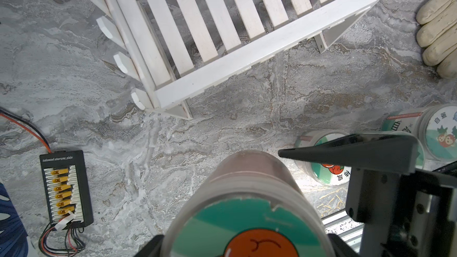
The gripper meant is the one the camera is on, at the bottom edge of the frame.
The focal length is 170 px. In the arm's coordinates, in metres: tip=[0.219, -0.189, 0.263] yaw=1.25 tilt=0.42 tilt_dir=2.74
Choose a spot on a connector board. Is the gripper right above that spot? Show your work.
Connector board: at (67, 186)
Spot straight below the gripper: (246, 245)
Offset right in the picture ≈ -0.329 m
Offset up in the picture ≈ -0.029 m (measured parallel to the ground, though from here the point appears above the landing spot)
Picture right, in the arm's axes = (cos(yaw), sin(yaw)) = (cos(1.25), sin(1.25)) = (0.315, 0.949)
Picture up, in the arm's axes = (-sin(yaw), cos(yaw)) = (-0.949, 0.315)
Move = offset right × picture right + offset up × picture up = -0.329 × (0.315, 0.949) + (-0.029) × (-0.949, 0.315) = (-0.076, -0.321) m
Goal = tip + move = (0.219, -0.189) + (-0.076, -0.321) = (0.143, -0.510) m
Distance to move = √((-0.076)² + (-0.321)²) = 0.330 m
Lined up (within 0.02 m)? 0.330 ≥ 0.02, so no
